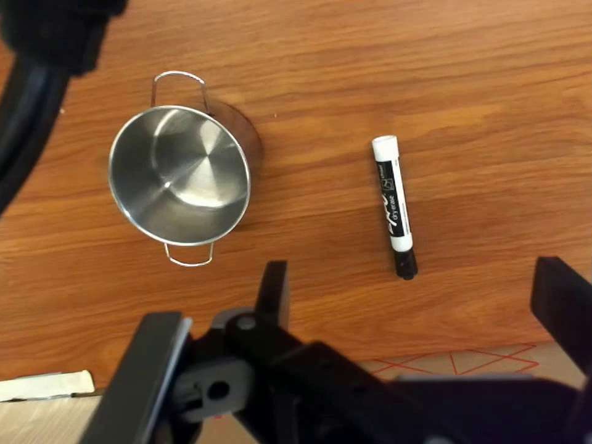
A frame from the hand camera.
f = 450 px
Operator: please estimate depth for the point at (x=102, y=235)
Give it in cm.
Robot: About 40.8cm
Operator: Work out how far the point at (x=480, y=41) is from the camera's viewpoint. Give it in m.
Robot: About 0.312m
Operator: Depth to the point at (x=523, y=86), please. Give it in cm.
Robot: About 31.8cm
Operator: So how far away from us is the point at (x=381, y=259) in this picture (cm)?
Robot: About 38.3cm
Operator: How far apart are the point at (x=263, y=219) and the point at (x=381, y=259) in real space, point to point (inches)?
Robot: About 4.2in
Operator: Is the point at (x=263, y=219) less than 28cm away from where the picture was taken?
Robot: No
